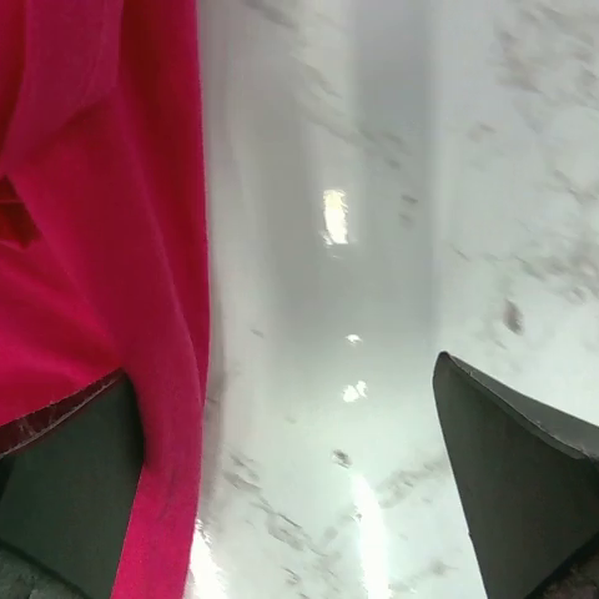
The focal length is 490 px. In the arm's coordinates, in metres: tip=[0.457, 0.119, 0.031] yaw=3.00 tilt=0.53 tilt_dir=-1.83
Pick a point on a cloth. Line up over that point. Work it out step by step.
Cloth: pixel (55, 206)
Spot straight below the gripper: (291, 346)
Error right in the picture ≈ -0.058 m
Error up in the picture ≈ 0.051 m
Picture right, in the arm's axes = (cos(yaw), sin(yaw)) = (cos(3.00), sin(3.00)) = (-0.990, 0.141)
Picture up, in the arm's axes = (-sin(yaw), cos(yaw)) = (-0.141, -0.990)
Move = error right · picture right + error up · picture up = -0.058 · (-0.990, 0.141) + 0.051 · (-0.141, -0.990) = (0.050, -0.059) m
New position = tip + move = (0.457, 0.119) + (0.050, -0.059) = (0.507, 0.060) m
Distance to move = √(0.050² + (-0.059)²) = 0.077 m
Already lined up (within 0.02 m)? 0.077 ≥ 0.02, so no
